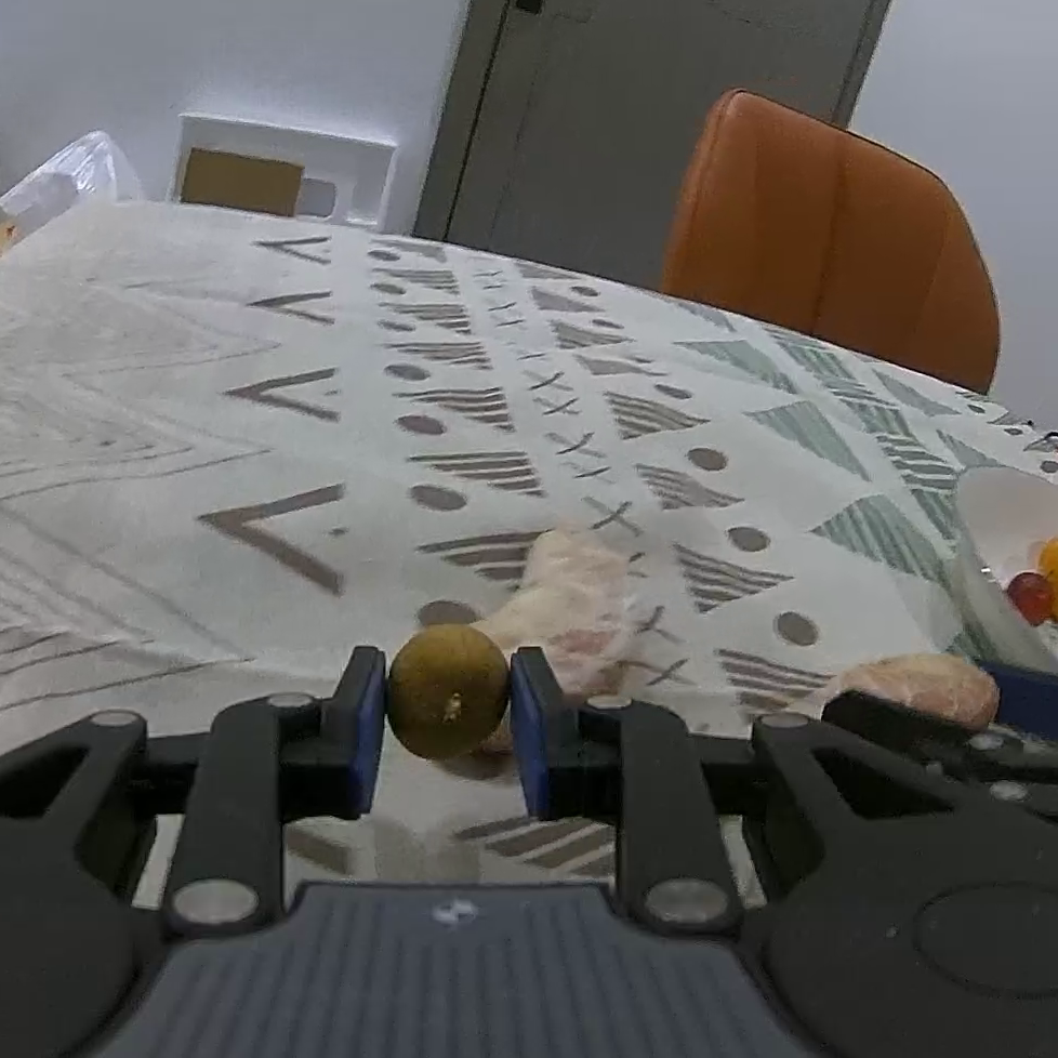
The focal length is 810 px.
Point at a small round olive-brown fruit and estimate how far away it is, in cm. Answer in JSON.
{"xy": [449, 693], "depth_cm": 13.5}
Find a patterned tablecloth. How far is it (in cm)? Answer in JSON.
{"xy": [50, 424], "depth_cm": 24.7}
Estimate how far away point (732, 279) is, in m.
0.70
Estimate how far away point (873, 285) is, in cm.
79.2
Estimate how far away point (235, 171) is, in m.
1.51
